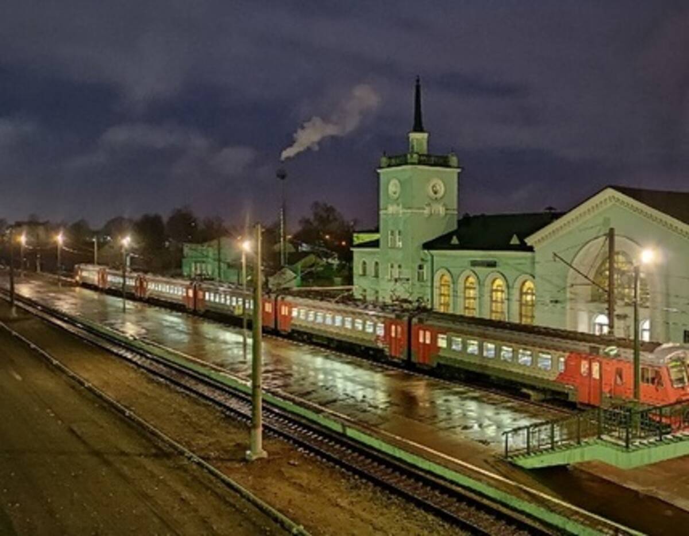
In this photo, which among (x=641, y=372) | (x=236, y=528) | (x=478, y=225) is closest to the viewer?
(x=236, y=528)

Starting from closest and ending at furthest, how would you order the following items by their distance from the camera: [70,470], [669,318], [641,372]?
[70,470], [641,372], [669,318]

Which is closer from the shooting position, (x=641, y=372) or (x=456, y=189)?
(x=641, y=372)

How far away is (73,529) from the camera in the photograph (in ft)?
50.5

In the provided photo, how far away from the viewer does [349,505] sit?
1731cm

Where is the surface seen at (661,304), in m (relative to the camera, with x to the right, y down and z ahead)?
(16.70, 1.92, 38.94)

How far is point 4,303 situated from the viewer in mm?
67938

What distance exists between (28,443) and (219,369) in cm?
1221

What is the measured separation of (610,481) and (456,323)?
47.8ft

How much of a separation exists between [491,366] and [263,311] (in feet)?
70.8

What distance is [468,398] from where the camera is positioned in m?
28.3

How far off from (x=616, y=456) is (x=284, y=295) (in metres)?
31.4

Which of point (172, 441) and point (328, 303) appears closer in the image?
point (172, 441)

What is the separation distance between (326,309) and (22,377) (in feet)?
55.6

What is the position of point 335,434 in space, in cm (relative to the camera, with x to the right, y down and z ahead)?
(-30, 528, 2350)

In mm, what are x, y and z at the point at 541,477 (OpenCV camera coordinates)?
(5161, 5492, 19406)

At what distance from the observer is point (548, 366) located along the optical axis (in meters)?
28.4

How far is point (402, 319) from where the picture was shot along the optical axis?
36.4 metres

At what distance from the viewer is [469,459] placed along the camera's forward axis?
20344 millimetres

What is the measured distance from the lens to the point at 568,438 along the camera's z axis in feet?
67.0

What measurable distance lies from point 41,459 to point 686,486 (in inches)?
670

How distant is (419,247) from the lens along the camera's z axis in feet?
196
